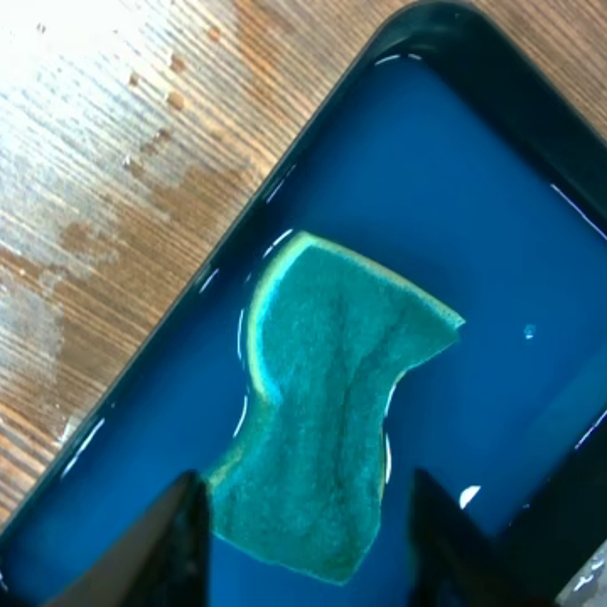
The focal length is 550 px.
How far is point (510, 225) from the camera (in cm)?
21.4
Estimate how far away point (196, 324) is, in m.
0.205
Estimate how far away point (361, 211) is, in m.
0.206
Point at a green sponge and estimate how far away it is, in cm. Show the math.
Location: (346, 326)
Opposite edges: (255, 557), (376, 263)
Span in the image = √((376 − 255)² + (557 − 263)²) = 318 px
True span ≈ 11.5 cm
Depth = focal length × true span ÷ span in the image = 550 × 11.5 ÷ 318 = 19.9 cm
